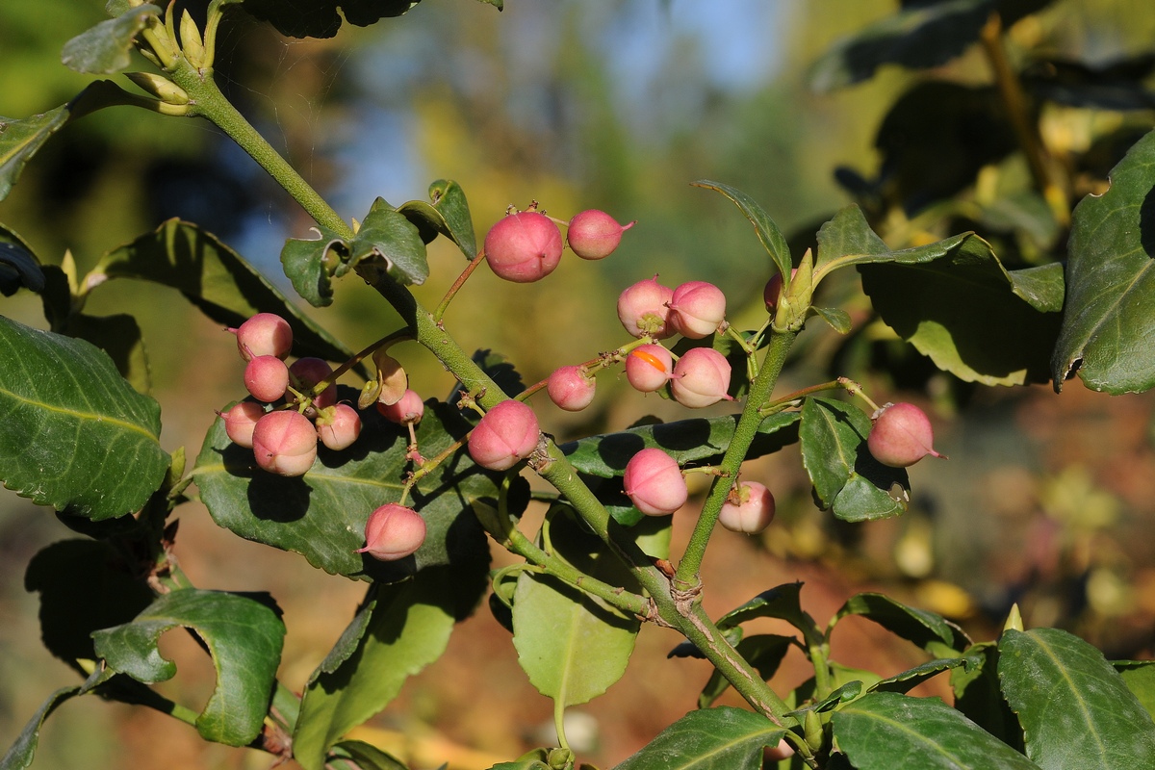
* **the green leaf at 352,496 to the spot at 327,260 depth separation (centimeters):** 4
* **depth at the cluster of pink fruit at 285,400 (centimeters):** 19
* **measured depth of the green stem at 733,458 (centimeters):** 17
* **estimated 3D distance, the cluster of pink fruit at 285,400 to the spot at 327,260 (centimeters):** 4
* **the spot at 1135,364 depth (centimeters):** 18
